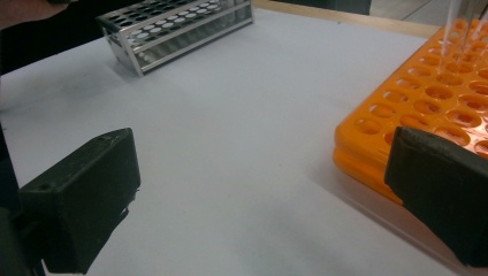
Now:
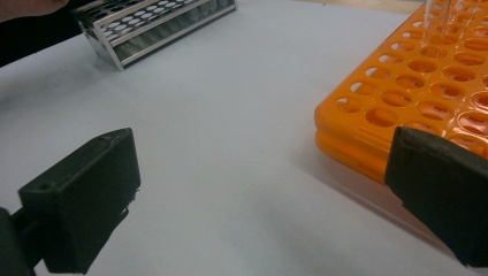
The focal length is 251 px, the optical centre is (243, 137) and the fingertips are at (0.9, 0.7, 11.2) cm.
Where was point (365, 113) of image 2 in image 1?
[384, 135]
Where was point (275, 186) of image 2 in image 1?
[292, 200]
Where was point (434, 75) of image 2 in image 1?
[450, 101]
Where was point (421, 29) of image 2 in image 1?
[438, 56]
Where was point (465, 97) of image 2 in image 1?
[479, 124]
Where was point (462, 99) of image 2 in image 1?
[476, 126]
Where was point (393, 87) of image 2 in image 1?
[410, 112]
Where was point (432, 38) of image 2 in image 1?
[448, 65]
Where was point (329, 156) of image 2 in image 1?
[346, 174]
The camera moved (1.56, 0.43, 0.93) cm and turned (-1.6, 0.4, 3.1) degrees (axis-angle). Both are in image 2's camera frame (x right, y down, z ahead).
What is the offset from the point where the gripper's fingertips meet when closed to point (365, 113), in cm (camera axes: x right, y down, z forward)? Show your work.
In image 1: (384, 135)
Lens distortion: small
Without the rotation = (384, 135) rotated by (1.6, -0.4, -3.1) degrees = (381, 120)
Disparity in x = 381 - 365 = 16 px
Pixels from centre = 381 - 243 = 138 px
Depth = (focal length * move right - pixels from centre * move ahead) / disparity = (251 * 1.56 - 138 * 0.93) / 16 = (391.56 - 128.34) / 16 = 263.22 / 16 = 16.5 cm
Right of the camera = (x - centre x) * depth / focal length = (365 - 243) * 16.5 / 251 = 8.0 cm
Down from the camera = (y - centre y) * depth / focal length = (113 - 137) * 16.5 / 251 = -1.6 cm
From the fingertips = (right, down, depth) - fingertips = (8.0, -1.6, 16.5) - (0.9, 0.7, 11.2) = (7.1, -2.3, 5.3) cm
Would closing now pinch that exact spot? no
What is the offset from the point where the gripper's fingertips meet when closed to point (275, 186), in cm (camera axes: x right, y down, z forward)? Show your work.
In image 1: (292, 200)
Lens distortion: small
Without the rotation = (292, 200) rotated by (1.6, -0.4, -3.1) degrees = (293, 190)
Disparity in x = 293 - 275 = 18 px
Pixels from centre = 293 - 243 = 50 px
Depth = (focal length * move right - pixels from centre * move ahead) / disparity = (251 * 1.56 - 50 * 0.93) / 18 = (391.56 - 46.5) / 18 = 345.06 / 18 = 19.2 cm
Right of the camera = (x - centre x) * depth / focal length = (275 - 243) * 19.2 / 251 = 2.4 cm
Down from the camera = (y - centre y) * depth / focal length = (186 - 137) * 19.2 / 251 = 3.7 cm
From the fingertips = (right, down, depth) - fingertips = (2.4, 3.7, 19.2) - (0.9, 0.7, 11.2) = (1.5, 3.0, 8.0) cm
Would closing now pinch that exact spot? no
